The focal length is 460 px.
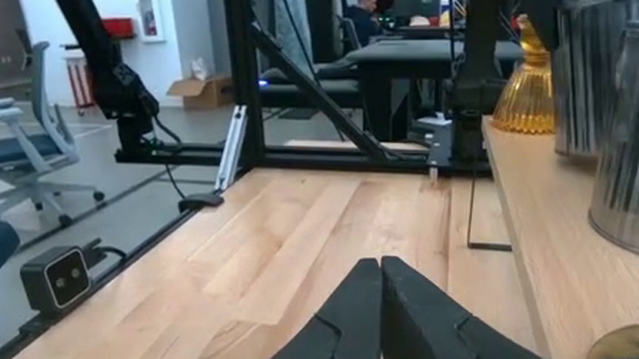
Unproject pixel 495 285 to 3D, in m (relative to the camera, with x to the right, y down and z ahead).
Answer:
(0.168, 0.101, 0.433)

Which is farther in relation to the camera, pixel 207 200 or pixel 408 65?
pixel 408 65

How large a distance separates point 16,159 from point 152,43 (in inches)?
121.20

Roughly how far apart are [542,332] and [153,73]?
5.82 metres

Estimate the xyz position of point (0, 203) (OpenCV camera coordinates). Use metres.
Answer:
(-1.944, 0.151, 2.881)

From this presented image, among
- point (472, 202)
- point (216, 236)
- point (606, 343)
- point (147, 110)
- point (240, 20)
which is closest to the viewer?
point (606, 343)

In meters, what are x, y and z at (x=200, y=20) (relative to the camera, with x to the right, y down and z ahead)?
(-1.414, -1.895, 5.669)

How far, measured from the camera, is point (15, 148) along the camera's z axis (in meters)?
2.65

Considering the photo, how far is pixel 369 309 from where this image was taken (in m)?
0.07

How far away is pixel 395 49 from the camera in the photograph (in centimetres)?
130.2

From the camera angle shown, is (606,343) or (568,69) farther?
(568,69)

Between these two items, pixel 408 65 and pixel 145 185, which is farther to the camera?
pixel 145 185

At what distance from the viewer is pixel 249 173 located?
79.0 cm

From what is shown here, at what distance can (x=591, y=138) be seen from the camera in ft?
0.92

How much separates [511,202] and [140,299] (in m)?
0.35

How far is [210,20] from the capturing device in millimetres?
5799

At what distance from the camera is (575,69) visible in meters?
0.28

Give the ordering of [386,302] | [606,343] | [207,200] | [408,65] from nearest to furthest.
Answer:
[386,302] → [606,343] → [207,200] → [408,65]

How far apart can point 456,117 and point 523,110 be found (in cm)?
31.6

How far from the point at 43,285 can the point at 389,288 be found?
0.41m

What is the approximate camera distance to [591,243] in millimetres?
201

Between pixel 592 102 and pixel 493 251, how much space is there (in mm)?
254

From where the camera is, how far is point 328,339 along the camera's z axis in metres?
0.07
